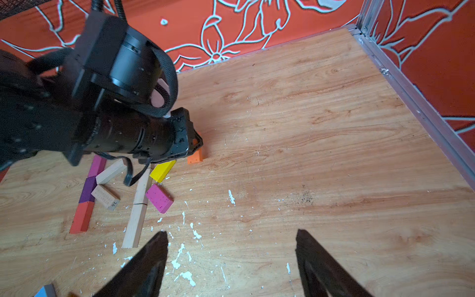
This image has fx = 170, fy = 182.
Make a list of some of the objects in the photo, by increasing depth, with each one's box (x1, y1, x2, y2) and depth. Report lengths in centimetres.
1. beige wooden block: [122, 204, 147, 248]; 33.4 cm
2. magenta block: [146, 184, 173, 214]; 35.9 cm
3. orange block: [69, 201, 95, 234]; 37.6 cm
4. beige wooden block: [133, 168, 152, 204]; 38.0 cm
5. yellow block: [150, 160, 176, 183]; 38.5 cm
6. orange block: [187, 148, 203, 164]; 38.6 cm
7. beige wooden block: [91, 185, 120, 210]; 39.4 cm
8. purple block: [79, 176, 97, 203]; 41.6 cm
9. beige wooden block: [96, 159, 127, 185]; 42.2 cm
10. magenta block: [88, 155, 107, 178]; 43.9 cm

